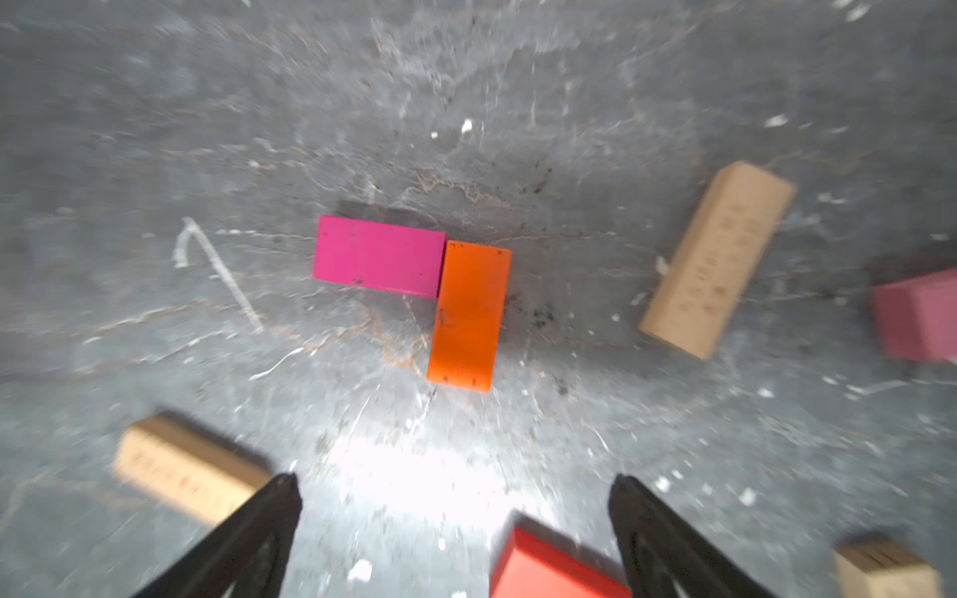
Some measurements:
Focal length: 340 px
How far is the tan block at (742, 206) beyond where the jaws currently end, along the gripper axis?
Roughly 7.8 centimetres ahead of the tips.

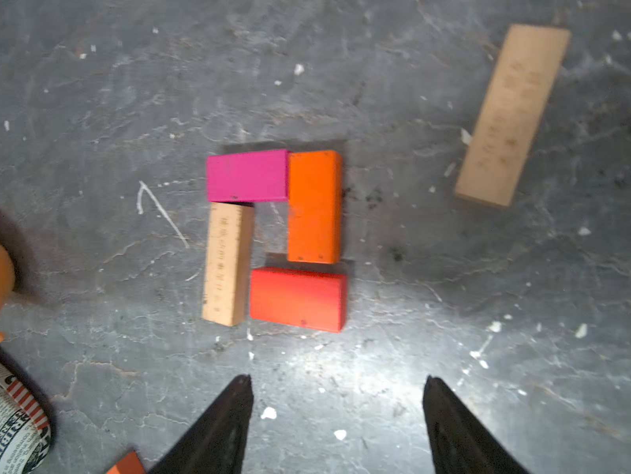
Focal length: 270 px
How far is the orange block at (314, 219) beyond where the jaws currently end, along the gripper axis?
Roughly 8.0 centimetres ahead of the tips.

